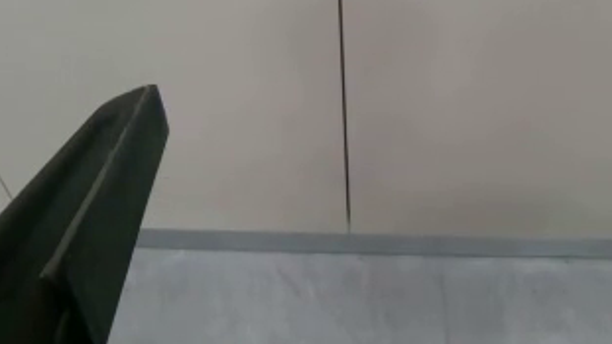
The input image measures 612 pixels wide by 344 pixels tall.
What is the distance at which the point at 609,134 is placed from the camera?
62.1 cm

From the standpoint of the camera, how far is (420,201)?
2.368ft

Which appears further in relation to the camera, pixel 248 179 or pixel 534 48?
pixel 248 179

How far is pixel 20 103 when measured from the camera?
666 mm

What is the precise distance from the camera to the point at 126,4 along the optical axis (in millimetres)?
564

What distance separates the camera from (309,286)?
2.806 ft

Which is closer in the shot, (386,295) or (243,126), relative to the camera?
(243,126)

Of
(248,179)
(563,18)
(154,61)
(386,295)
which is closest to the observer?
(563,18)

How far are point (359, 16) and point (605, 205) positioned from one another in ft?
1.22

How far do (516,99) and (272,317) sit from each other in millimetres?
421

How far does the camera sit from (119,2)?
1.849ft

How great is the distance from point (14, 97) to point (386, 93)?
0.37m

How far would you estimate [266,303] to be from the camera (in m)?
0.84

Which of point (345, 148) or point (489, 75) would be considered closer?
point (489, 75)

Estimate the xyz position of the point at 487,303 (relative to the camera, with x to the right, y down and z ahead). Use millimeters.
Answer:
(233, 169, 820)

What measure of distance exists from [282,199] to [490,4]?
1.084ft

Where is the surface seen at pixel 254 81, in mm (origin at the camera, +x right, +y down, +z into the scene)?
(-49, -88, 614)

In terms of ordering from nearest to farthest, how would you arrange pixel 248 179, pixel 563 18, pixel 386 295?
1. pixel 563 18
2. pixel 248 179
3. pixel 386 295

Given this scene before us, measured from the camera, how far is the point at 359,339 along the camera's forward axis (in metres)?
0.80

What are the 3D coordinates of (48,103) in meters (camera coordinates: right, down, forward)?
(-0.260, -0.071, 0.662)

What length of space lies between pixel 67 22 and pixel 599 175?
554 mm

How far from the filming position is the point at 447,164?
67.2 cm

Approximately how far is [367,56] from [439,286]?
387 millimetres
